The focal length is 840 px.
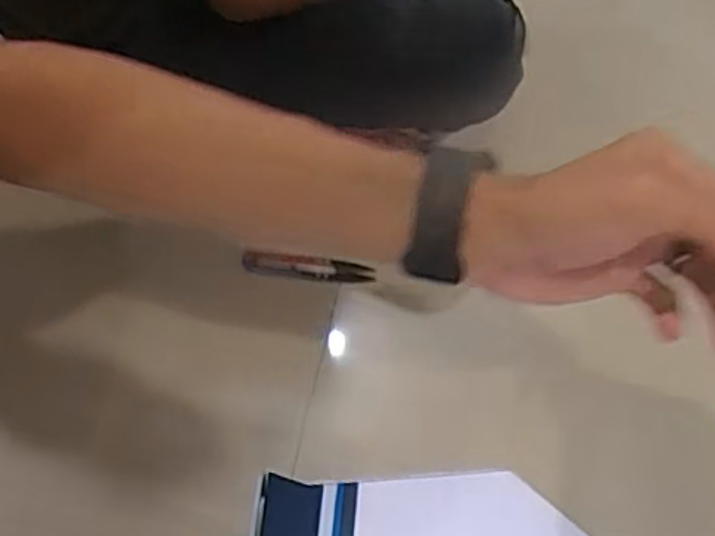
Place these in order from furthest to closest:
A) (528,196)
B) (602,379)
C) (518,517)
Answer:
1. (602,379)
2. (518,517)
3. (528,196)

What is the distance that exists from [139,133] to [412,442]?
16.66 inches

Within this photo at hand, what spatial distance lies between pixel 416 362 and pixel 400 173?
369 millimetres

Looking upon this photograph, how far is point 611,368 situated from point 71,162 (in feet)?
1.546

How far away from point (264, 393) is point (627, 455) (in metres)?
0.295

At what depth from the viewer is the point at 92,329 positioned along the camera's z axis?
2.287 feet

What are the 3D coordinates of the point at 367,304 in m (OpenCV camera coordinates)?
(0.009, 0.032, 0.745)

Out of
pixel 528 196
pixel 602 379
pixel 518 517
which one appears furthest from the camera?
pixel 602 379

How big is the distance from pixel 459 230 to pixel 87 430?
39.6 centimetres

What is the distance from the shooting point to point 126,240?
0.761m

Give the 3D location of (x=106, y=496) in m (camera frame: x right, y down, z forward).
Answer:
(-0.186, 0.171, 0.616)

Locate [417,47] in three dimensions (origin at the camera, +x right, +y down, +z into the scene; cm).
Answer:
(5.2, -19.2, 73.6)

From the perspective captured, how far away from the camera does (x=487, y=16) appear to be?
697mm

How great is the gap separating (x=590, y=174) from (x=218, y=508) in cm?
38.8

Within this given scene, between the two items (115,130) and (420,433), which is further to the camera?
(420,433)

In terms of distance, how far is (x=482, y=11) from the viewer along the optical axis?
0.695m

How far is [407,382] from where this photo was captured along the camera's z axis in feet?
2.396

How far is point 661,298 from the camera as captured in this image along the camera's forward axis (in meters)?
0.396

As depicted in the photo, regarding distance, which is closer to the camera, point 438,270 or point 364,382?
point 438,270

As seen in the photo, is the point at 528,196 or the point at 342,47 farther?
the point at 342,47

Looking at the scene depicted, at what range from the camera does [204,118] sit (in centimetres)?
39.8

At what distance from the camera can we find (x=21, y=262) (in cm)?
74.6

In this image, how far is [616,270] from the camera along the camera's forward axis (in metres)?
0.408
